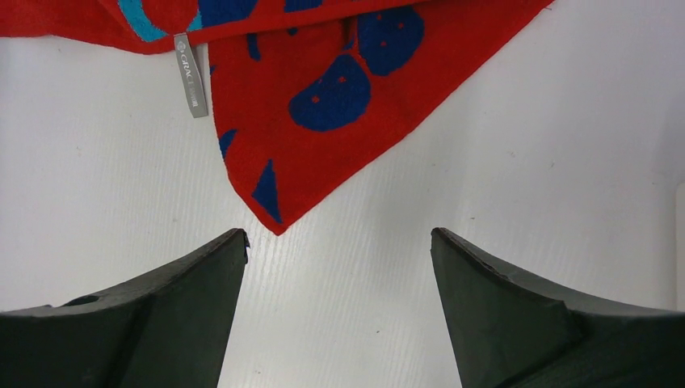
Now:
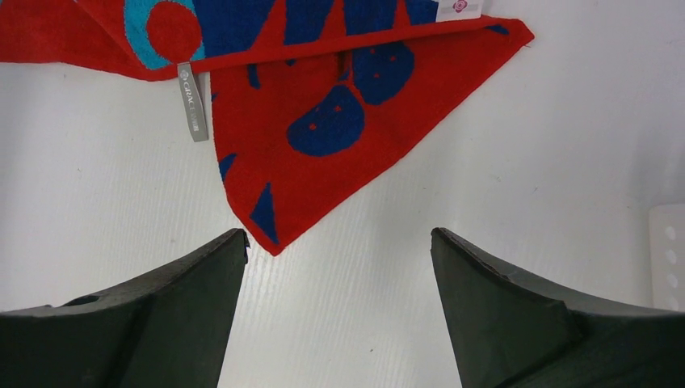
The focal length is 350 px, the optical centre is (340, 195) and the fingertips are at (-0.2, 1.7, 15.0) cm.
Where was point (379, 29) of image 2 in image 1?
out of view
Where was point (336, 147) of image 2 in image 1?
[340, 121]
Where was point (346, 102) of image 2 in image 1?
[351, 72]
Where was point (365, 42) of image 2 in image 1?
[371, 7]
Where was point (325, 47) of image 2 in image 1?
[329, 13]
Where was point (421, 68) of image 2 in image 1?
[432, 35]
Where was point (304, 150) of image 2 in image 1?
[307, 125]
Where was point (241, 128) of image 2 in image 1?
[242, 102]
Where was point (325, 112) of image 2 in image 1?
[328, 84]
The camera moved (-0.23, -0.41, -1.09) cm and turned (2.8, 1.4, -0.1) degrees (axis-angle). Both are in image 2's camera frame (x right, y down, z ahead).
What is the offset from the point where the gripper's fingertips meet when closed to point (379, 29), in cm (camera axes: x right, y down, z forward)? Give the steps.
Match in image 1: out of view, so can't triangulate
Estimated depth ≈ 24.1 cm
Right of the camera = (x − centre x) × depth / focal length = (379 − 340) × 24.1 / 350 = 2.7 cm
Down from the camera = (y − centre y) × depth / focal length = (29 − 195) × 24.1 / 350 = -11.4 cm
Offset = (right, down, depth) − fingertips = (2.7, -11.4, 24.1) − (-0.2, 1.7, 15.0) = (2.9, -13.1, 9.1) cm
If I closed now, would that point be between the fingertips? no
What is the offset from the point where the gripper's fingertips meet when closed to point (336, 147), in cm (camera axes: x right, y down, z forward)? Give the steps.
Match in image 1: (340, 121)
Lens distortion: small
With the camera's turn undone = (340, 121) rotated by (-2.8, -1.4, 0.1) degrees = (332, 139)
Disparity in y = 139 − 147 = -8 px, too small to triangulate
Estimated depth ≈ 25.4 cm
Right of the camera = (x − centre x) × depth / focal length = (336 − 340) × 25.4 / 350 = -0.3 cm
Down from the camera = (y − centre y) × depth / focal length = (147 − 195) × 25.4 / 350 = -3.5 cm
Offset = (right, down, depth) − fingertips = (-0.3, -3.5, 25.4) − (-0.2, 1.7, 15.0) = (-0.1, -5.2, 10.4) cm
If I closed now, would that point be between the fingertips? no
